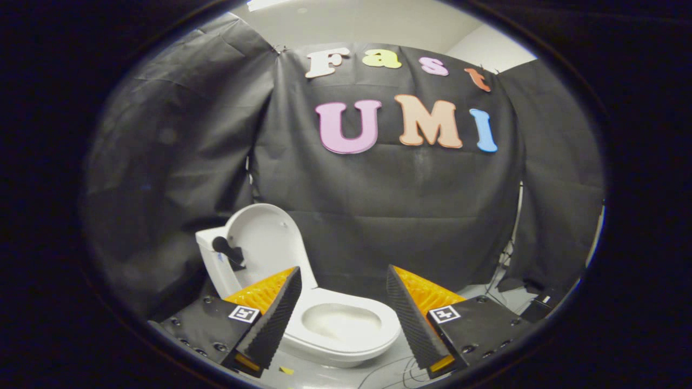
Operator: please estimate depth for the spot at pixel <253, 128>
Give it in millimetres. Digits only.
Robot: 714
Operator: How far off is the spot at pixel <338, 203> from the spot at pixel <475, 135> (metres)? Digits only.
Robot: 0.820
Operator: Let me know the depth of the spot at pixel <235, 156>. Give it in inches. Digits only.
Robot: 25.5
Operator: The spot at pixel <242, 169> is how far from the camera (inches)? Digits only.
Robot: 28.2
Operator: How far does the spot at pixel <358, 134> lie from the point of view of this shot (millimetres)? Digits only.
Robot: 741
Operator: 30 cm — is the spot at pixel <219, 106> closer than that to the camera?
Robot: nope
